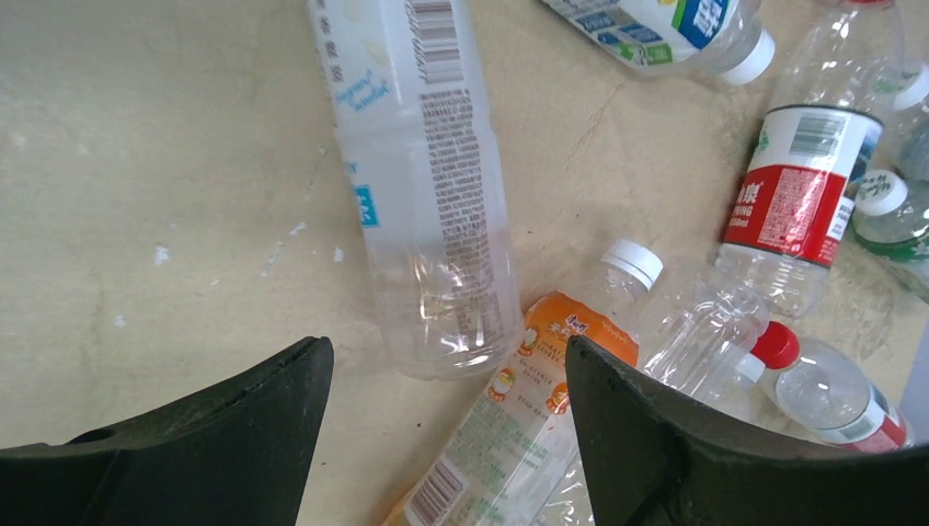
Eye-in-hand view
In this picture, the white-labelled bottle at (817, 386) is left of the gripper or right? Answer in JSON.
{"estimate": "right"}
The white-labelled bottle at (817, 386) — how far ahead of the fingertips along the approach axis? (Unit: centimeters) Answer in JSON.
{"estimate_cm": 8.9}
